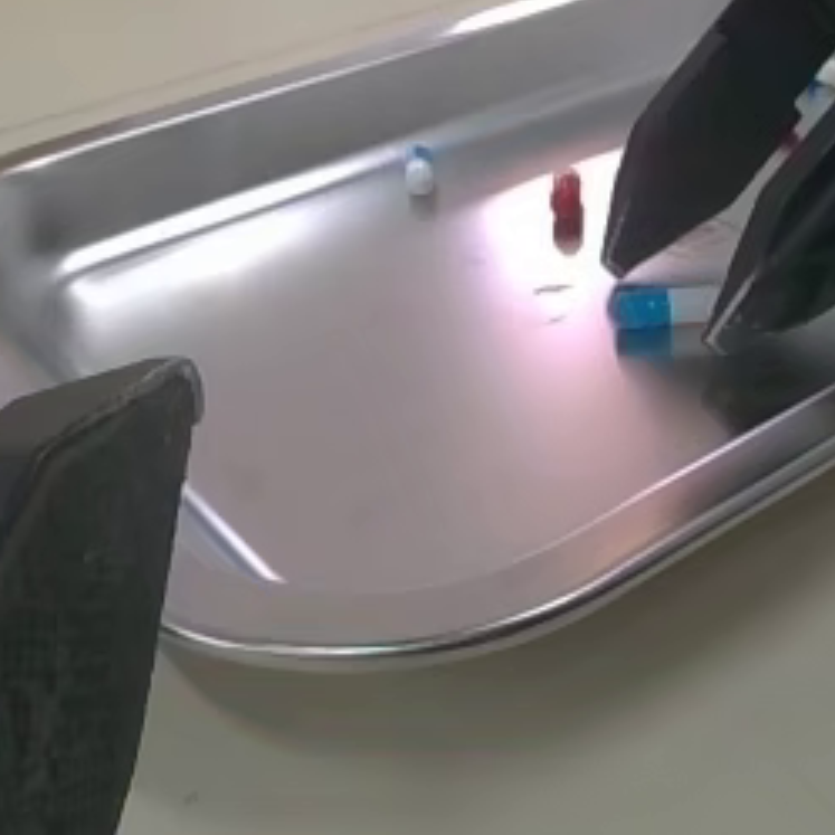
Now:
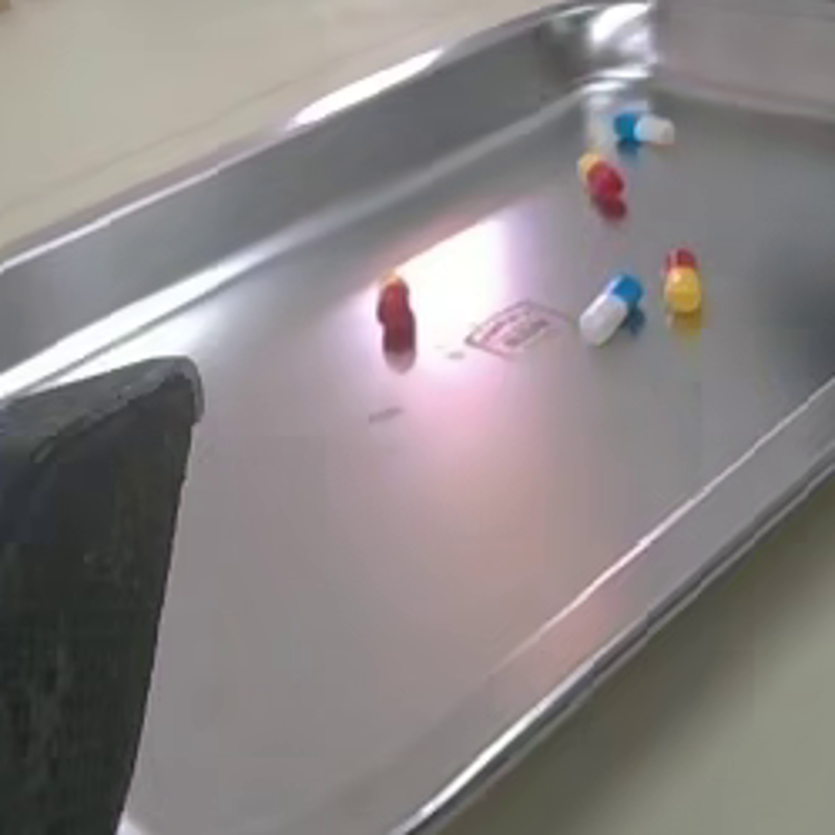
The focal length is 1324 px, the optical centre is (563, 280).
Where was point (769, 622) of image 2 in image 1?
out of view
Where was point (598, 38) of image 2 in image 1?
out of view
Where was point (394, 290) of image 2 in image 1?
[567, 182]
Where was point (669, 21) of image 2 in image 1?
out of view
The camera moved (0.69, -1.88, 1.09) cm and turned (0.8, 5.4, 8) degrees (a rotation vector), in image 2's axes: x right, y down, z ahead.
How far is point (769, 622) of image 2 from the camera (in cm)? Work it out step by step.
Match in image 1: out of view, so can't triangulate
Depth ~ 19.4 cm
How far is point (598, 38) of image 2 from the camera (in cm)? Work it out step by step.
Match in image 1: out of view, so can't triangulate
Depth ~ 41.1 cm
